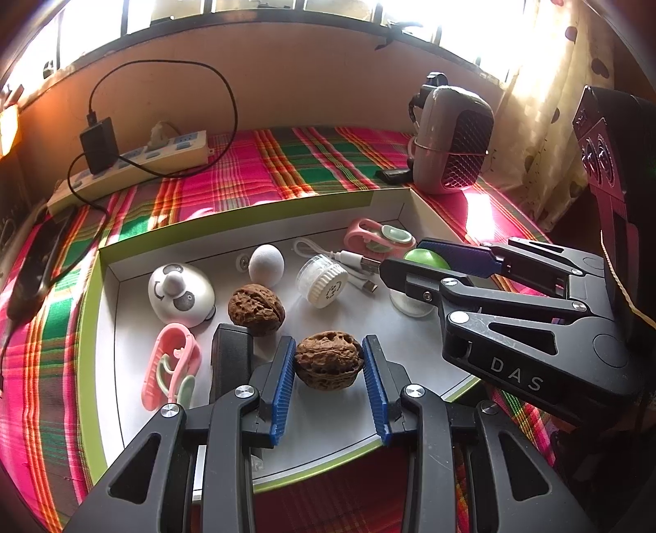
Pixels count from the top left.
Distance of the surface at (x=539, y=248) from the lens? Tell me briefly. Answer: The depth is 12.0 centimetres.
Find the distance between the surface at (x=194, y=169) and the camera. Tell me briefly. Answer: About 25.2 centimetres from the camera.
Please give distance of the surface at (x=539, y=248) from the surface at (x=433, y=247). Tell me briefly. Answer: Roughly 7.6 centimetres in a straight line.
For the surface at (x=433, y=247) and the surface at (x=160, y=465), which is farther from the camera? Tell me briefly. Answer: That would be the surface at (x=433, y=247).
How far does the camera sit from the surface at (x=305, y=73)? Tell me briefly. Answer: The camera is 30.8 centimetres from the surface at (x=305, y=73).
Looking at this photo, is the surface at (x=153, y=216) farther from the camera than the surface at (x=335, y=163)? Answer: No
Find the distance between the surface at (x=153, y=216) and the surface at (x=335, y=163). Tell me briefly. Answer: Just about 21.7 centimetres.
